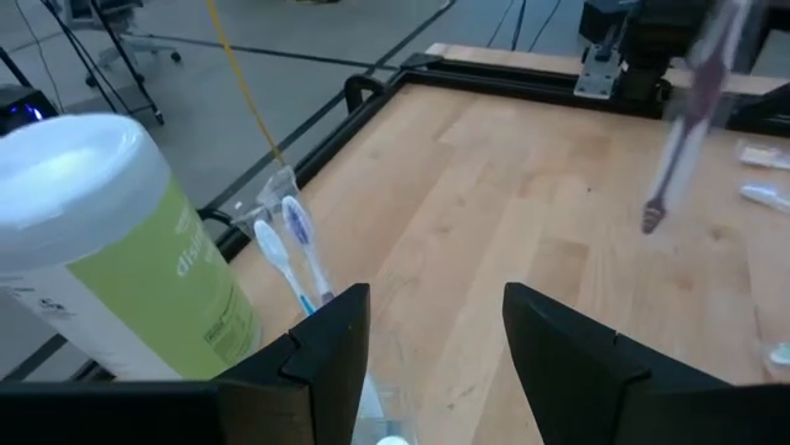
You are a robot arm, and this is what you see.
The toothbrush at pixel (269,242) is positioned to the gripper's left.
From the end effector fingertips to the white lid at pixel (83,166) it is 206 millimeters.
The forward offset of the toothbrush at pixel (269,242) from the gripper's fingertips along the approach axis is 127 millimeters.
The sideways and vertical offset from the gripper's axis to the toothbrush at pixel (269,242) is 88 millimeters left and 36 millimeters down.
